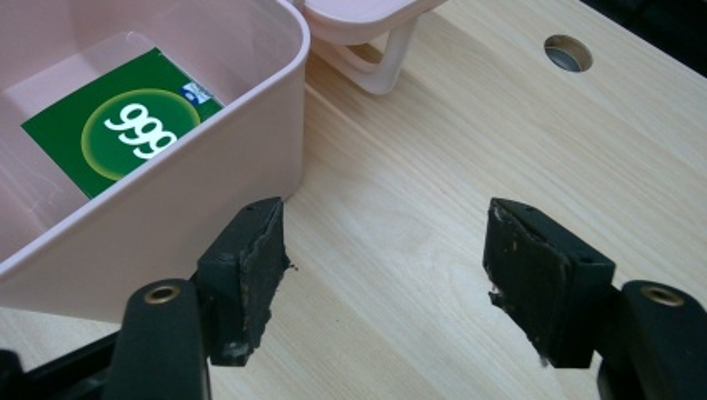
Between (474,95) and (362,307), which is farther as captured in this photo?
(474,95)

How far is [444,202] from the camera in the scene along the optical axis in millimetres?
269

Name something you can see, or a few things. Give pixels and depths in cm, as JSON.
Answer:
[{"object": "carton", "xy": [125, 125], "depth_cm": 17.5}, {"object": "box", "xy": [209, 192], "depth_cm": 15.7}]

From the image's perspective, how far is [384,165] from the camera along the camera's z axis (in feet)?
0.903

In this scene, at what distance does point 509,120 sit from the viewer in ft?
1.015

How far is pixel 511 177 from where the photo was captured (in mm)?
285

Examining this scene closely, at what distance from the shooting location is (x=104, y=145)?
0.169m

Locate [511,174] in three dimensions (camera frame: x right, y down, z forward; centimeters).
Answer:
(12.5, -2.0, 28.7)

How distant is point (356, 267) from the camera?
240 mm

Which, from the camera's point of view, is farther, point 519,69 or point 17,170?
point 519,69

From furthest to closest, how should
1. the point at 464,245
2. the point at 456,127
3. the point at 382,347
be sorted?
the point at 456,127, the point at 464,245, the point at 382,347

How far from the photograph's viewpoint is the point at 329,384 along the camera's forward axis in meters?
0.210

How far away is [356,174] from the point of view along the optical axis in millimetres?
269

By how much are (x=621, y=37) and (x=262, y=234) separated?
456 millimetres

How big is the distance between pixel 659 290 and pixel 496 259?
0.115ft

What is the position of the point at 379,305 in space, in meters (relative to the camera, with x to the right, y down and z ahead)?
(0.017, 0.068, 0.232)

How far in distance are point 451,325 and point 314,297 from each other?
0.294 ft

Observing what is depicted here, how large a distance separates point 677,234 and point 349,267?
0.262m
